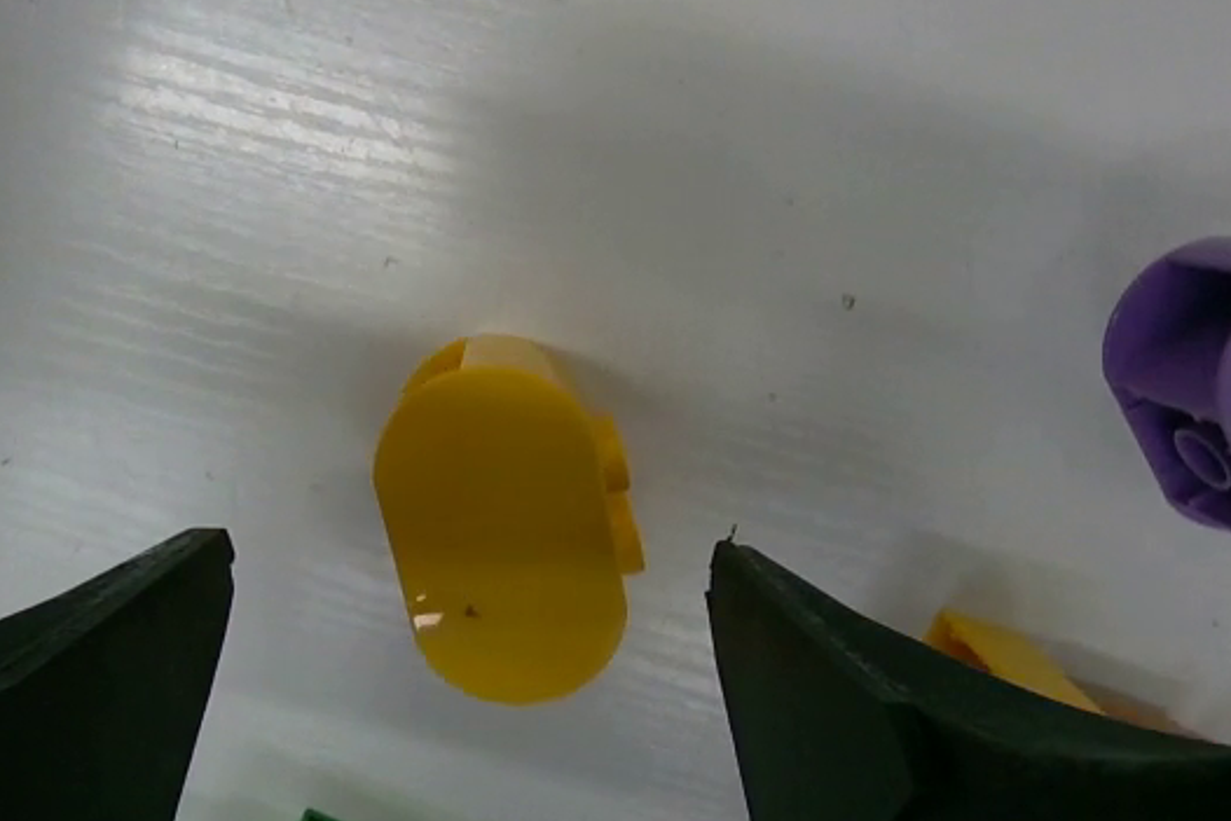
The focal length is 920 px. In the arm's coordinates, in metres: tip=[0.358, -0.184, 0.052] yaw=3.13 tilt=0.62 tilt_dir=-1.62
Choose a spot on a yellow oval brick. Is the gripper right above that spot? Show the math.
Yellow oval brick: at (501, 520)
Going straight down, the gripper lands at: (464, 539)
Error right in the picture ≈ 0.007 m
Error up in the picture ≈ 0.003 m
Picture right, in the arm's axes = (cos(yaw), sin(yaw)) = (cos(3.13), sin(3.13)) = (-1.000, 0.012)
Picture up, in the arm's axes = (-sin(yaw), cos(yaw)) = (-0.012, -1.000)
Move = error right * picture right + error up * picture up = 0.007 * (-1.000, 0.012) + 0.003 * (-0.012, -1.000) = (-0.007, -0.003) m
Goal = tip + move = (0.358, -0.184) + (-0.007, -0.003) = (0.351, -0.187) m
Length of the move = sqrt((-0.007)^2 + (-0.003)^2) = 0.008 m
Lined up (within 0.02 m)? 0.008 < 0.02, so yes
